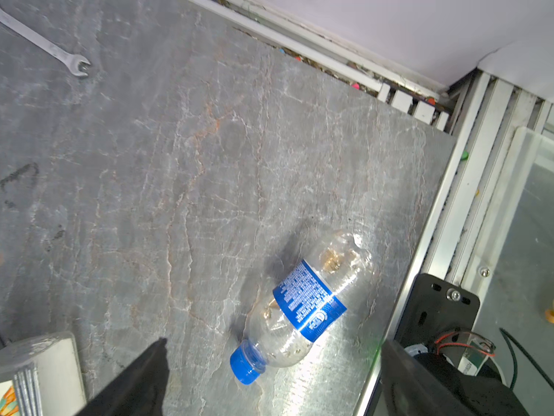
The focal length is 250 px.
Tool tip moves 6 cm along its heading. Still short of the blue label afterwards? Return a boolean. true
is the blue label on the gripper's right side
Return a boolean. true
